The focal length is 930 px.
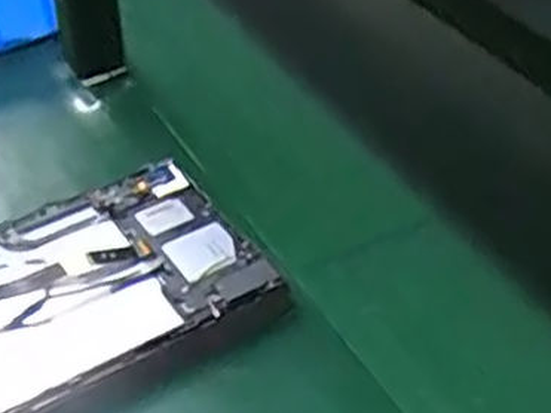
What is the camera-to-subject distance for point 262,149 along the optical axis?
1045mm

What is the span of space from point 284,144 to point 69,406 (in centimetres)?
59.1

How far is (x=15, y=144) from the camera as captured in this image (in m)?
0.739

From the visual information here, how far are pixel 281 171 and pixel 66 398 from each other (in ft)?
1.950

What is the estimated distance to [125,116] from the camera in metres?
0.762

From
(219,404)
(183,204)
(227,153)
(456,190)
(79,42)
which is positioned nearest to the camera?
(219,404)

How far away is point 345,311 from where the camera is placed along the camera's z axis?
57.7 cm

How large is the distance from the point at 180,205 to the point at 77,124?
18.3 cm

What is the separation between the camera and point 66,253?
0.578 meters

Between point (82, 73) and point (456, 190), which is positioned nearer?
point (82, 73)

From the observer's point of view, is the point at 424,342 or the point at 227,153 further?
the point at 227,153

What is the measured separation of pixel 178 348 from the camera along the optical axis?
534 mm

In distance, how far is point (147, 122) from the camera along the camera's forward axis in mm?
754

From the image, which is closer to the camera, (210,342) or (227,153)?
(210,342)

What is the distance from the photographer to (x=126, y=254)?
57.9 centimetres

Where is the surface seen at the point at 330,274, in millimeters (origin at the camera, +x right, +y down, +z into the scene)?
(36, 44, 602)

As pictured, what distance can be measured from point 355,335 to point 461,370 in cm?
6.6

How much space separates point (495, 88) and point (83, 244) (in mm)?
678

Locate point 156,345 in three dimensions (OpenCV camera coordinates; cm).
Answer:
(-6.8, 7.9, 52.9)

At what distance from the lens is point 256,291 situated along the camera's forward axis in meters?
0.553

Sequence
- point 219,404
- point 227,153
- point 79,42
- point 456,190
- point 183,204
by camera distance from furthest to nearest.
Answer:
point 456,190, point 227,153, point 79,42, point 183,204, point 219,404

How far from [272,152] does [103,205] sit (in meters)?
0.452

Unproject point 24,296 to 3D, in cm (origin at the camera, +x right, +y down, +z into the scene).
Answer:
(-15.1, 5.4, 55.9)
